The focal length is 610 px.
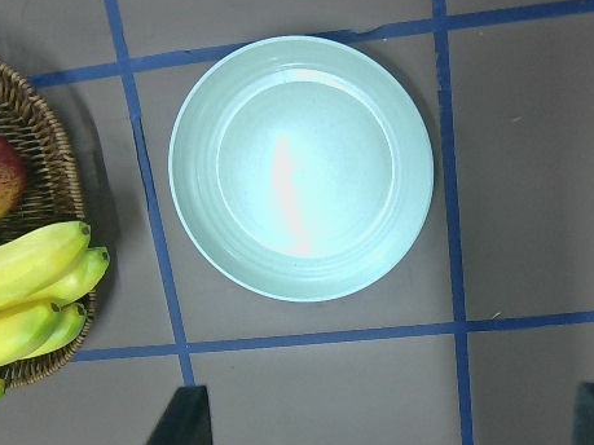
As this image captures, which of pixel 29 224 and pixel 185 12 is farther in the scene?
pixel 29 224

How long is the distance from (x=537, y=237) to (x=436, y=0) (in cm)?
19.1

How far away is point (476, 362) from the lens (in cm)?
48.9

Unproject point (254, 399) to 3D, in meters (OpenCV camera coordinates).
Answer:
(-0.037, 0.155, 0.530)

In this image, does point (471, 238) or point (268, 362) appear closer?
point (471, 238)

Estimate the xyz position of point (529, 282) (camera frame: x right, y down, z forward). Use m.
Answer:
(0.184, 0.047, 0.466)

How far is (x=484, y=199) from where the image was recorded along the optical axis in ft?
1.50

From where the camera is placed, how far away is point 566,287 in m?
0.46

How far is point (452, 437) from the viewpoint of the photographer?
51.0 centimetres

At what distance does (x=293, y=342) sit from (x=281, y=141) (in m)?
0.17

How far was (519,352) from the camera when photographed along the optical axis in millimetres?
481

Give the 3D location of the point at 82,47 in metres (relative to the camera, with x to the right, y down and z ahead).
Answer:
(-0.161, -0.132, 0.478)

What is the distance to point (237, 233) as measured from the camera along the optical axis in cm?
48.4

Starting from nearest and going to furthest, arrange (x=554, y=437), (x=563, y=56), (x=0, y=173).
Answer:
(x=563, y=56) < (x=0, y=173) < (x=554, y=437)

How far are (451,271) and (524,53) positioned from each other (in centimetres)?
17.1

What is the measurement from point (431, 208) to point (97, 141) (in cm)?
26.7

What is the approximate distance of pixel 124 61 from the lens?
47.6 cm

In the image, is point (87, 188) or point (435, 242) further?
point (87, 188)

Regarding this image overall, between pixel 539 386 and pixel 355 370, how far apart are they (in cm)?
15.4

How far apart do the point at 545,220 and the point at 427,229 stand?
90 millimetres

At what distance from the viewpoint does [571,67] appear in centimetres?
42.4

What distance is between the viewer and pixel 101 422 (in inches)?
22.08

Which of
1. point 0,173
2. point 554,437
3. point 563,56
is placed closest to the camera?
point 563,56
